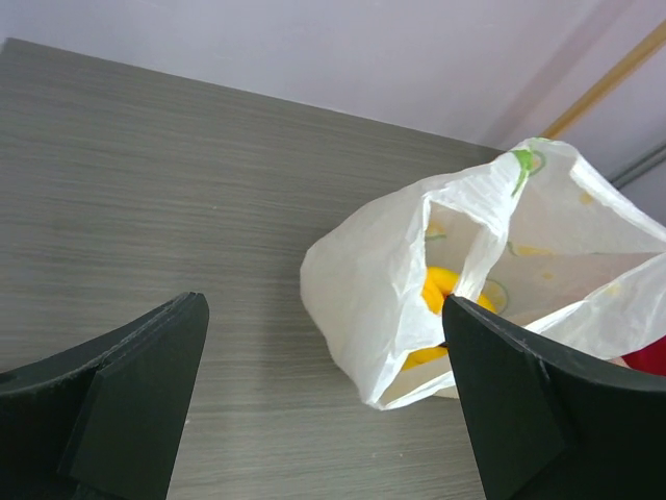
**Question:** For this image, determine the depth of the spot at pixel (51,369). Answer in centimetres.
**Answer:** 7.7

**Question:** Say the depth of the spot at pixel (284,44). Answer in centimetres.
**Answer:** 58.1

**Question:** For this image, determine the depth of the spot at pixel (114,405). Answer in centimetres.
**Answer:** 8.4

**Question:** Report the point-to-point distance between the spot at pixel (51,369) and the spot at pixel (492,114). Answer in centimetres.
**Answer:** 78.0

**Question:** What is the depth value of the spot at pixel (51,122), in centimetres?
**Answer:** 49.7

